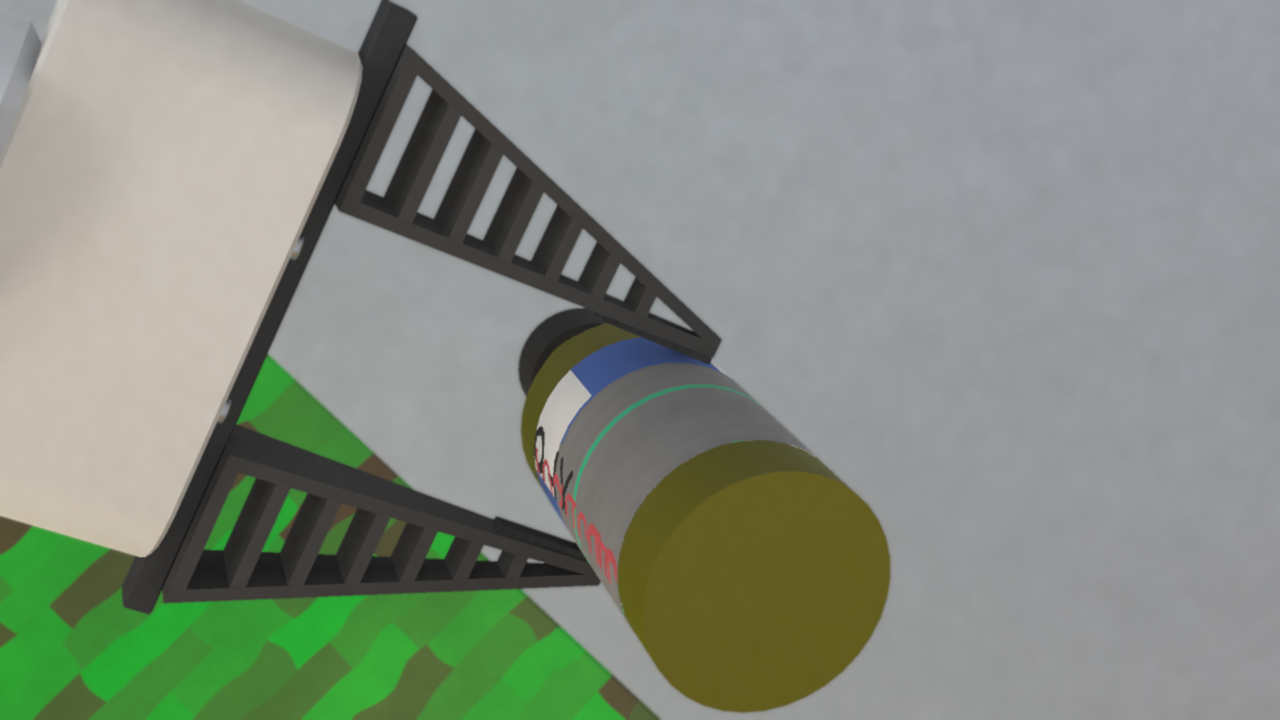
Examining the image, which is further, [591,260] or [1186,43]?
[1186,43]

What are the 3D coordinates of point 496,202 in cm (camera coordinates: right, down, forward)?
(-14.3, -15.7, 158.5)

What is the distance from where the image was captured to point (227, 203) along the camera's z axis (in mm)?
280

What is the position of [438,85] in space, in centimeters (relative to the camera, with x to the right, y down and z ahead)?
(-3.7, -5.1, 29.3)

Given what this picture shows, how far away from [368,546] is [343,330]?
123.7 centimetres

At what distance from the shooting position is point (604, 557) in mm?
299

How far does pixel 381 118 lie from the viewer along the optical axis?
29.1cm

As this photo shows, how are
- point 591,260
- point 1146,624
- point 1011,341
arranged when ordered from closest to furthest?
point 591,260
point 1146,624
point 1011,341

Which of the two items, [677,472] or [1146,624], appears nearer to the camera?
[677,472]

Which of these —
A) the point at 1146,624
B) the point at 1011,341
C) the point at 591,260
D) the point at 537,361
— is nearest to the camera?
the point at 591,260

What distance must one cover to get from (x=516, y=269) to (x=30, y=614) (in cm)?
44.5

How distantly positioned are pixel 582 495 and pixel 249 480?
1.350 ft

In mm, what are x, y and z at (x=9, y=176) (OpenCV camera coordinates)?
(-106, -31, 268)

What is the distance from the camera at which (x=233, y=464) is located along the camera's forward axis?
30.3 centimetres

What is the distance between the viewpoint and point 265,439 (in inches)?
12.61

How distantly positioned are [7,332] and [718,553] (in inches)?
5.10

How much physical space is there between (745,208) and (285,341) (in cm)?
46.9

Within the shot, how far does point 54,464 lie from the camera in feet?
0.937

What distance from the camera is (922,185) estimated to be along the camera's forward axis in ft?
5.213

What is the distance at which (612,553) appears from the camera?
0.294 meters

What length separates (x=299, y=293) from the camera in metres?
1.549

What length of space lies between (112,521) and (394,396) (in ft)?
4.011

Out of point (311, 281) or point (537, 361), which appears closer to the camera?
point (537, 361)
